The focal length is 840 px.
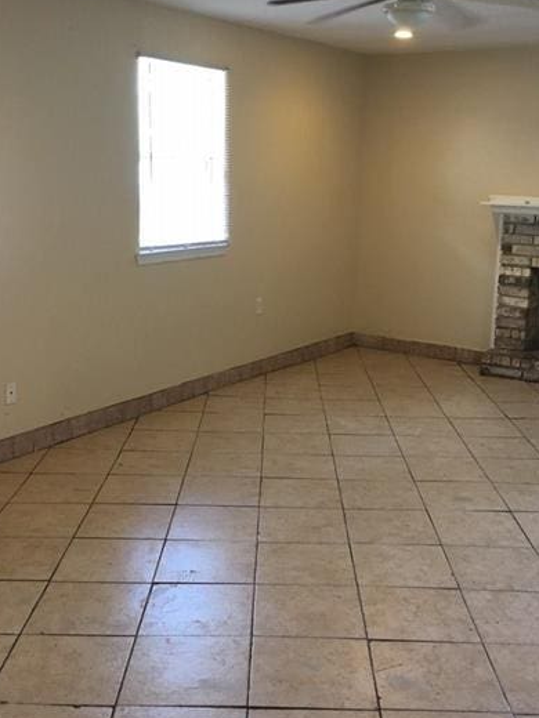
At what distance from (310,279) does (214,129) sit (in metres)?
1.55

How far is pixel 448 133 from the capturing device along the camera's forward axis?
6189 mm

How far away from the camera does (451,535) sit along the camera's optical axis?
3416mm

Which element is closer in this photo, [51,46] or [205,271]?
[51,46]

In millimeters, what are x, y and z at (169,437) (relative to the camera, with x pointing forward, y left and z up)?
(4521, 536, -417)

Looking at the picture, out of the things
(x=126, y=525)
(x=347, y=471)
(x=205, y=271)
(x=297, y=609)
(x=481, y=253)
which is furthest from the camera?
(x=481, y=253)

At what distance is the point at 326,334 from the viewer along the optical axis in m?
6.59

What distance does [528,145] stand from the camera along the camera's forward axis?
5903mm

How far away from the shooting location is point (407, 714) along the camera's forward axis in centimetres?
230

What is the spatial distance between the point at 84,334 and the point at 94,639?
2.11 metres

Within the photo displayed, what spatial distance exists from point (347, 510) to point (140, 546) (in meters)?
0.91

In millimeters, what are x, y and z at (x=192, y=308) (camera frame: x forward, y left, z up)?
(5163, 471, 311)

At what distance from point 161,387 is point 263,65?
7.21 ft

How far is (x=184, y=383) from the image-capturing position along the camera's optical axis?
5194 mm

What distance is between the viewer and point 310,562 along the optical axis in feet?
10.3

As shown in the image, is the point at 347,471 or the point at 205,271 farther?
the point at 205,271

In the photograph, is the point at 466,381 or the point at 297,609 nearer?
the point at 297,609

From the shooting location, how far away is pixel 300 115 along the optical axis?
5860mm

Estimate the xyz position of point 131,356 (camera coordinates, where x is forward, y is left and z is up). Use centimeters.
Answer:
(477, 78, 1)

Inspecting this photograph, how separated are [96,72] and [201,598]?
107 inches

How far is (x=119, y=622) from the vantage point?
2.74 metres

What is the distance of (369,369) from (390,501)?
8.21 ft

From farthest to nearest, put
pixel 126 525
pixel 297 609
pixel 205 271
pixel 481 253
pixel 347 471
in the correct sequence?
pixel 481 253 → pixel 205 271 → pixel 347 471 → pixel 126 525 → pixel 297 609
